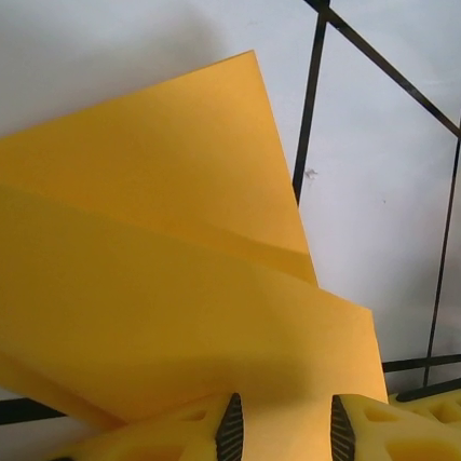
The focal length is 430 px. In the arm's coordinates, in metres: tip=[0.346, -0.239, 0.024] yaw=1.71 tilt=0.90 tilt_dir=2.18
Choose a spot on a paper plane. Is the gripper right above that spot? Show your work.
Paper plane: at (152, 287)
Going straight down, the gripper lands at: (271, 406)
Offset right in the picture ≈ -0.027 m
Offset up in the picture ≈ 0.030 m
Picture right, in the arm's axes = (cos(yaw), sin(yaw)) = (cos(1.71), sin(1.71)) = (-0.139, 0.990)
Picture up, in the arm's axes = (-sin(yaw), cos(yaw)) = (-0.990, -0.139)
Move = offset right × picture right + offset up × picture up = -0.027 × (-0.139, 0.990) + 0.030 × (-0.990, -0.139) = (-0.026, -0.031) m
Target = tip + move = (0.346, -0.239) + (-0.026, -0.031) = (0.320, -0.270) m
Length of the move = √((-0.026)² + (-0.031)²) = 0.040 m
Lined up (within 0.02 m)? 0.040 ≥ 0.02, so no
